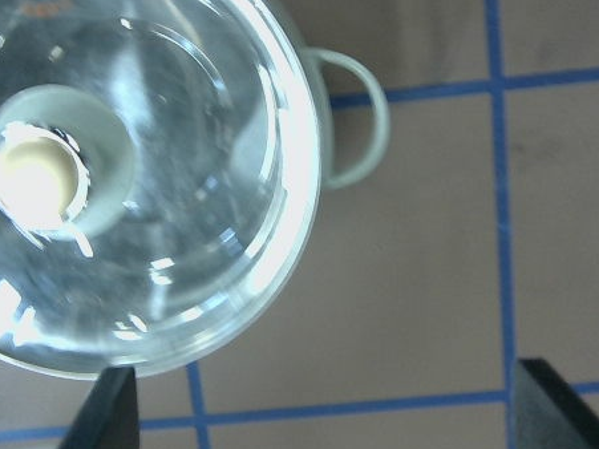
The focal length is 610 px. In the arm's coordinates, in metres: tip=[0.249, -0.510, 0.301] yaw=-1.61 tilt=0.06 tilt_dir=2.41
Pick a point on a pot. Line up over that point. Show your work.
Pot: pixel (27, 186)
Going straight down, the gripper lands at: (309, 211)
Offset right in the image ≈ -0.129 m
Offset up in the image ≈ 0.026 m
Image right, in the arm's axes = (cos(yaw), sin(yaw)) = (cos(-1.61), sin(-1.61)) = (-0.039, -0.999)
Image up, in the arm's axes = (-sin(yaw), cos(yaw)) = (0.999, -0.039)
Move = offset right × image right + offset up × image up = -0.129 × (-0.039, -0.999) + 0.026 × (0.999, -0.039) = (0.031, 0.128) m
Target = tip + move = (0.249, -0.510) + (0.031, 0.128) = (0.280, -0.382) m
Distance to move = √(0.031² + 0.128²) = 0.132 m
Already lined up (within 0.02 m)? 0.132 ≥ 0.02, so no
